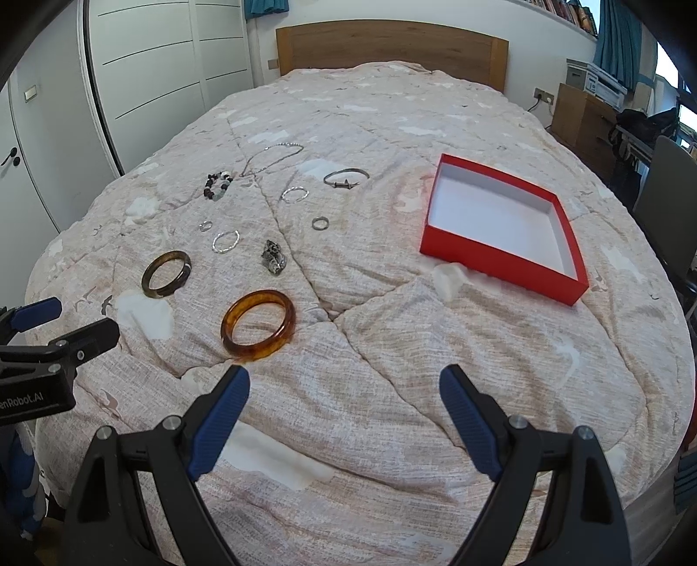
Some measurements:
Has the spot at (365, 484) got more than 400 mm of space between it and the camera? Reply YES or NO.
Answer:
NO
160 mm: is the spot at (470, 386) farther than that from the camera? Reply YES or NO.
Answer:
NO
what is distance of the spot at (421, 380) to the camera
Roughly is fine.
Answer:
184 mm
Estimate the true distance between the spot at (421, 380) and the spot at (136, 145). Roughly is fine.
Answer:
1398 mm
